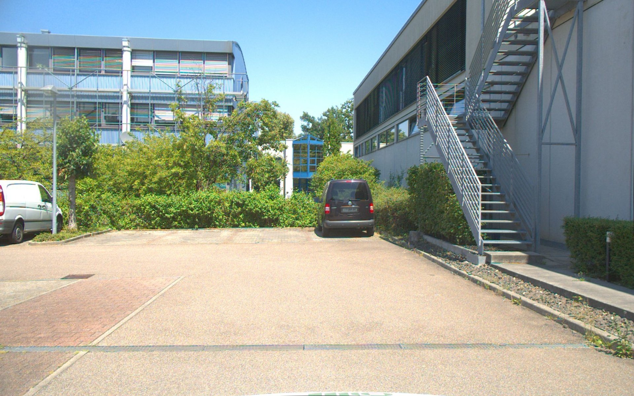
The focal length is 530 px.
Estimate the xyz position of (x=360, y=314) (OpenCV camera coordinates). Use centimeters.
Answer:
(49, 149, 693)

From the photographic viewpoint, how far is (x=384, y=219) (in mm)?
18797

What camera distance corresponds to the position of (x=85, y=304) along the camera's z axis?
7644 millimetres

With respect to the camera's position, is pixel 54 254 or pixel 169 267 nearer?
pixel 169 267

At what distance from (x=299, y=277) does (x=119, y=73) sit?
2660 cm

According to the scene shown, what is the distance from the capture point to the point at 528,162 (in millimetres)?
13600

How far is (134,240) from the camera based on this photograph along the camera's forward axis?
679 inches

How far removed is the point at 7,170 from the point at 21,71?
33.3ft

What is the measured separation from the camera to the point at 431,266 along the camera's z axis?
440 inches

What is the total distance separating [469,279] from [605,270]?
218 cm

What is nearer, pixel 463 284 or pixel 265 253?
pixel 463 284

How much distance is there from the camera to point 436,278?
31.9ft

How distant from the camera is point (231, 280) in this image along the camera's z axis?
977 centimetres

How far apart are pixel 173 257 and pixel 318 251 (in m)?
3.66

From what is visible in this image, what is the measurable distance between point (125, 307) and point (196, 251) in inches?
267

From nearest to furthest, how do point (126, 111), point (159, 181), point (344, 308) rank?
point (344, 308), point (159, 181), point (126, 111)

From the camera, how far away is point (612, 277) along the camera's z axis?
814cm

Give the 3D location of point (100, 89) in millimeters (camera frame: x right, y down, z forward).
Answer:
(-13401, -6059, 32167)

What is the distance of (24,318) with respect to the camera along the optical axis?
264 inches

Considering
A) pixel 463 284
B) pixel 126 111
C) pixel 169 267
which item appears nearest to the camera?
pixel 463 284

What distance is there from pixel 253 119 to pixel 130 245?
1007cm

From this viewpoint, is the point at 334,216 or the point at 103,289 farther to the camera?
the point at 334,216

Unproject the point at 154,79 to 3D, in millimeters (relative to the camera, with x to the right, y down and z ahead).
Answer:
(-10193, -6651, 32345)
